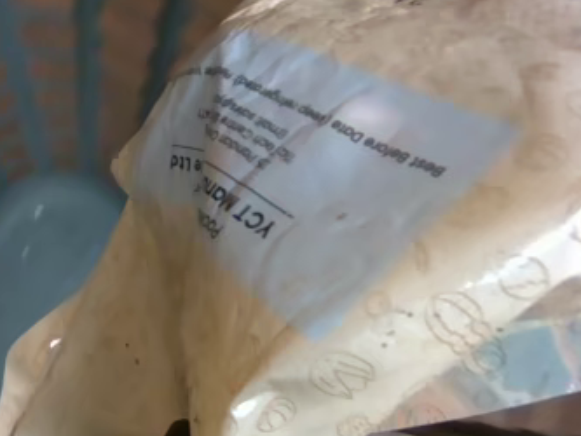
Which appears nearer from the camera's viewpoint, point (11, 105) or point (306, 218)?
point (306, 218)

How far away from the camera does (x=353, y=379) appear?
2.81 inches

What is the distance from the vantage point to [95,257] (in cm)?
33.8

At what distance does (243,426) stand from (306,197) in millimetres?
34

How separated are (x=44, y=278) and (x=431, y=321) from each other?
30.5 centimetres

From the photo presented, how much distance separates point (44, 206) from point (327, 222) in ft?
0.970

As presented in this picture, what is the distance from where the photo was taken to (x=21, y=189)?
323 mm

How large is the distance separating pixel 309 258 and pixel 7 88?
8.83 inches

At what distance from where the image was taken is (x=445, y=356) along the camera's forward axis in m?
0.073

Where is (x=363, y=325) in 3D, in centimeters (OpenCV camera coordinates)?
(0.9, 1.3, 7.0)

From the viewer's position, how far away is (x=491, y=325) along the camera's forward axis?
0.236 feet

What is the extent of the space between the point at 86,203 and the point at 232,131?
27.3cm

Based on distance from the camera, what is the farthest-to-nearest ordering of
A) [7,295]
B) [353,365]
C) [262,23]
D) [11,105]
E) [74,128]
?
[7,295], [74,128], [11,105], [262,23], [353,365]

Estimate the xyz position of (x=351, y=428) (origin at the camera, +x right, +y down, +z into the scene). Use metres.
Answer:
(0.008, 0.027, 0.073)

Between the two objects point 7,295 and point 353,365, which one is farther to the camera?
point 7,295

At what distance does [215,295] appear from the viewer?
8.3cm

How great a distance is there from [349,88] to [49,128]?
239 mm

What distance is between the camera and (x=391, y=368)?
72mm

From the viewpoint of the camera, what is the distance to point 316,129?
0.090 meters

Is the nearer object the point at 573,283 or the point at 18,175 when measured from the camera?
the point at 573,283

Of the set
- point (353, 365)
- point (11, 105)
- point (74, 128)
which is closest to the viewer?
point (353, 365)

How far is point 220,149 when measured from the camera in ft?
0.306

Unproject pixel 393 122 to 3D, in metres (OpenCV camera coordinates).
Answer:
(0.015, -0.014, 0.087)
